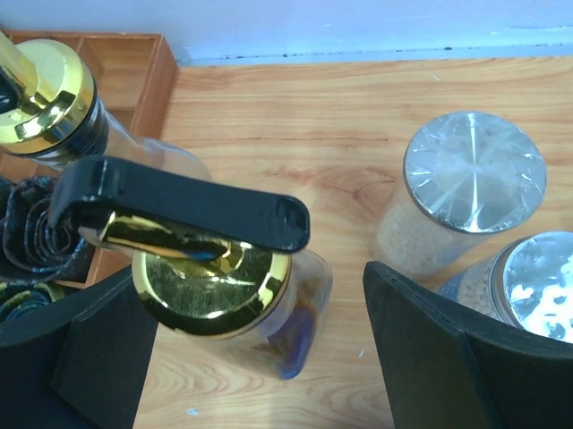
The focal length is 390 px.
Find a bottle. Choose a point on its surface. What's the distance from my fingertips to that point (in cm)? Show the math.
Where the fingertips would meet: at (263, 266), depth ≈ 14.9 cm
Bottle: at (38, 113), depth ≈ 10.1 cm
Forward = object depth − fingertip depth = 10.1 − 14.9 = -4.8 cm
Right of the fingertips ≈ -5.9 cm
Down from the fingertips ≈ -4.6 cm
Total distance = √(forward² + right² + down²) = √((-4.8)² + (-5.9)² + (-4.6)²) = 8.9 cm
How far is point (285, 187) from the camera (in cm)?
37.1
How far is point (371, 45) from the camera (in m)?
0.42
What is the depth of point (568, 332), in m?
0.17
